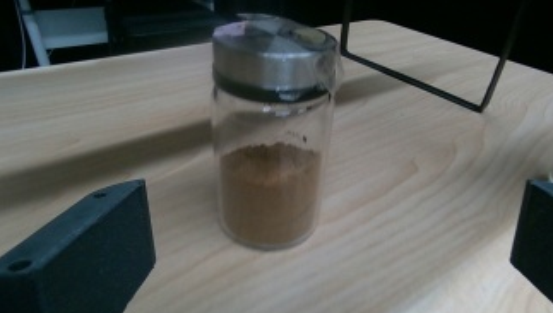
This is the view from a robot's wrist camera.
[INFO] point (374, 120) distance from viewpoint (mm): 292
[INFO] larger camera distance point (100, 35) or point (243, 224): point (100, 35)
[INFO] point (356, 132) depth (from camera) (mm): 273
[INFO] point (341, 296) depth value (mm): 149
